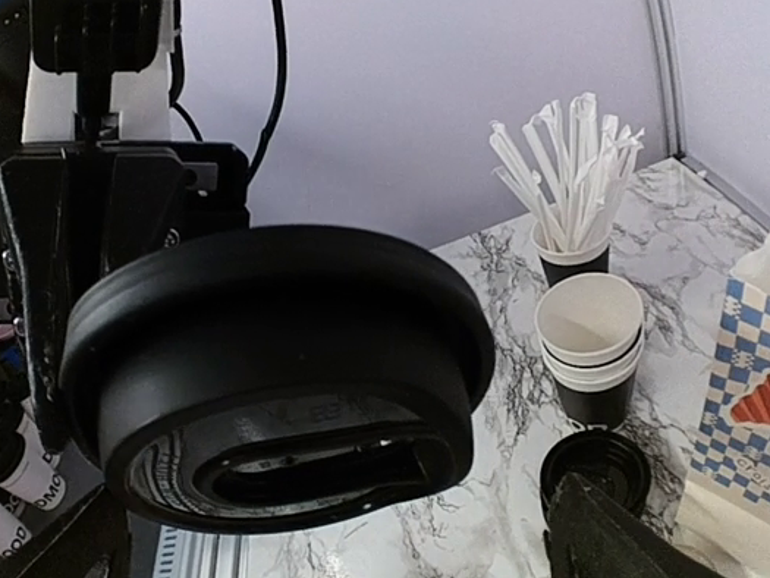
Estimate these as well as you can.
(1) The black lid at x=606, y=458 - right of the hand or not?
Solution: yes
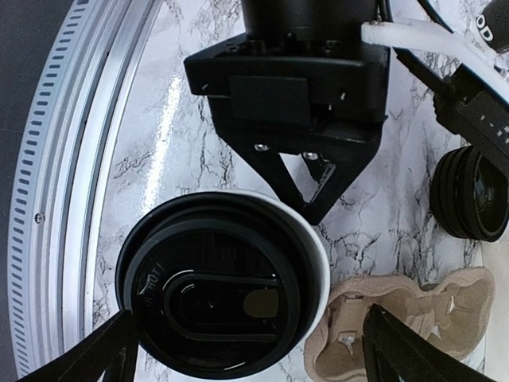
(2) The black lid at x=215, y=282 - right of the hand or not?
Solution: no
